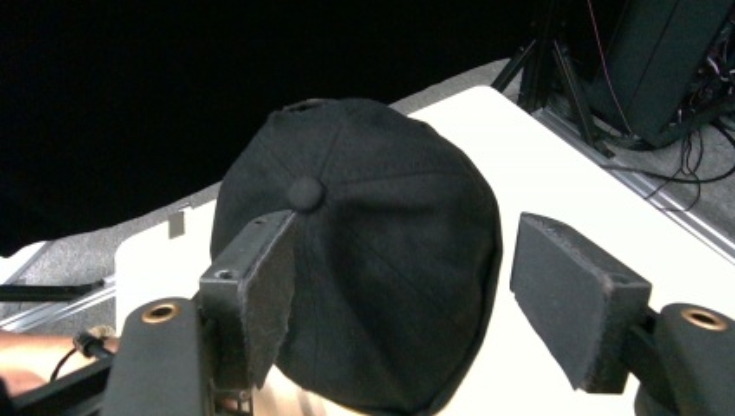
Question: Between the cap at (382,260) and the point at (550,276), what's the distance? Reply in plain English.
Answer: About 9.7 cm.

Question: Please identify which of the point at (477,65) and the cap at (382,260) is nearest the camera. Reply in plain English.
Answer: Pretty sure it's the cap at (382,260).

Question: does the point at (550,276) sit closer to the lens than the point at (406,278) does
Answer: Yes

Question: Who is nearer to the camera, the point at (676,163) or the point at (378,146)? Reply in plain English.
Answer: I'd say the point at (378,146).

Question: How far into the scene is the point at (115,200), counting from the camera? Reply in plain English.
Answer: 117.8 cm from the camera.

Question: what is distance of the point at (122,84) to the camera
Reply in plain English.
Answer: Roughly 96.0 cm.

